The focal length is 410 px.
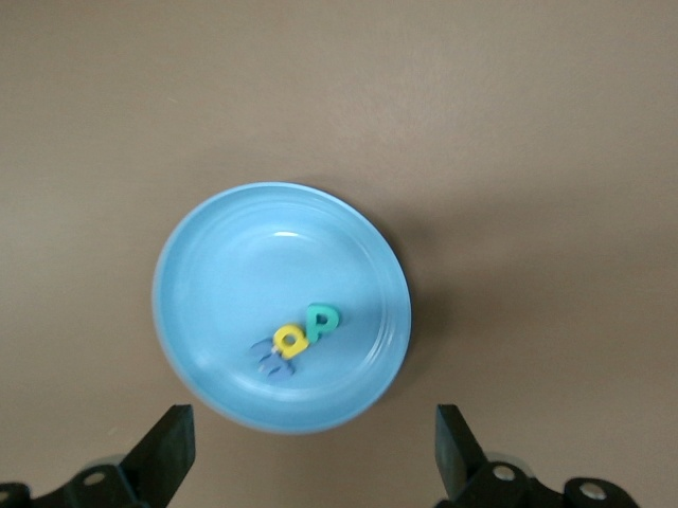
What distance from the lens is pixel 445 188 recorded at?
0.970 ft

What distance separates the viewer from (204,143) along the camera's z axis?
31.0cm

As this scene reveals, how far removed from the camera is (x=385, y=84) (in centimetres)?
28.5

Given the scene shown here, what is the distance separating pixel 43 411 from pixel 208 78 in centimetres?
34.1

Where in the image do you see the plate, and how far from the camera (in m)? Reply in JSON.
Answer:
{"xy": [213, 265], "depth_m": 0.324}

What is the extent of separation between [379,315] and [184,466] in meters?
0.19

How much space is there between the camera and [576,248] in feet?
0.96

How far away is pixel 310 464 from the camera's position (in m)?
0.36

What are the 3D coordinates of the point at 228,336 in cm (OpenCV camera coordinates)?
(-9.3, 6.3, 33.6)

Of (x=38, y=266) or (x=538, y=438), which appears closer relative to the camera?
(x=538, y=438)

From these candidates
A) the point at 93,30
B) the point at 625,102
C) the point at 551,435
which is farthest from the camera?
the point at 551,435

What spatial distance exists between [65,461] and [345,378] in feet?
0.97

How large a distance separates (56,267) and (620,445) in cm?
48.5

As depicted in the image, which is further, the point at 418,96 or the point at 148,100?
the point at 148,100

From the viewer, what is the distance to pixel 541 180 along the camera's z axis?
0.940 ft

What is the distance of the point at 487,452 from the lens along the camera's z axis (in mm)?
336

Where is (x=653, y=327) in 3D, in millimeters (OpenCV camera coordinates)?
(228, 51, 299)

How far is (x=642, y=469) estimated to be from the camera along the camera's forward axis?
32.3cm
